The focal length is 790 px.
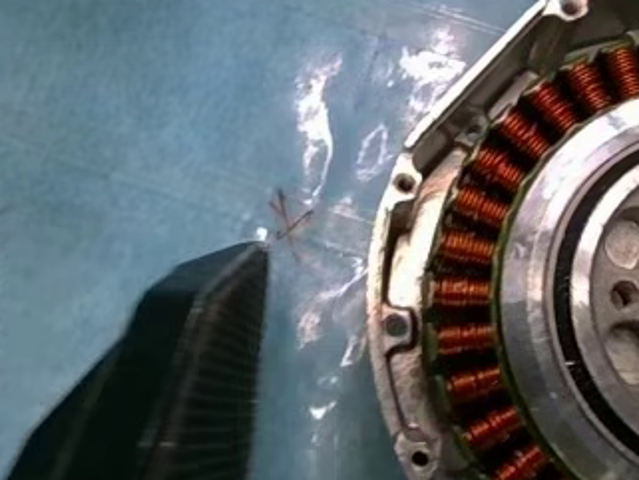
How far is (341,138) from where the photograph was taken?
13.2 cm

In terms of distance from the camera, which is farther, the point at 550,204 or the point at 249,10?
the point at 249,10

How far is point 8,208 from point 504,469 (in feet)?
0.287

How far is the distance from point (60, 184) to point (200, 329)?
6.5cm

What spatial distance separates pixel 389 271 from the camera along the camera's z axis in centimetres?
10.9

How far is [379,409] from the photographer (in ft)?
0.402

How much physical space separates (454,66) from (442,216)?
0.038 meters

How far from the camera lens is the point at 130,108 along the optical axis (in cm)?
13.5

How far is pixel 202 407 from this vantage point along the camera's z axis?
0.075 metres

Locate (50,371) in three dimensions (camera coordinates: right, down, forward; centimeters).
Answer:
(-4.1, 2.0, 12.6)

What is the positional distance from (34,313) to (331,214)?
0.049 m

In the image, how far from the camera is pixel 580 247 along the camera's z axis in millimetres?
103

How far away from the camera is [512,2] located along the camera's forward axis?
0.447 ft

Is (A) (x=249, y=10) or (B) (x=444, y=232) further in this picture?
(A) (x=249, y=10)

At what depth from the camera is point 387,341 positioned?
103 millimetres

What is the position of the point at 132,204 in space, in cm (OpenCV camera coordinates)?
(-3.0, -0.6, 13.1)

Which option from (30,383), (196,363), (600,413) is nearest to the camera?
(196,363)

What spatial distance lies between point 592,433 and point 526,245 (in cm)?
2.5

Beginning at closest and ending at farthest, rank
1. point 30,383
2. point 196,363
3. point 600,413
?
point 196,363
point 600,413
point 30,383

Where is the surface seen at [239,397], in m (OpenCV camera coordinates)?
(-0.009, 0.018, 0.092)

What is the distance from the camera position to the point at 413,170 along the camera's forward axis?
0.106m

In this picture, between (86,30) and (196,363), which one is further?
(86,30)

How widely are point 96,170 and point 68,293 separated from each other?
0.81 inches
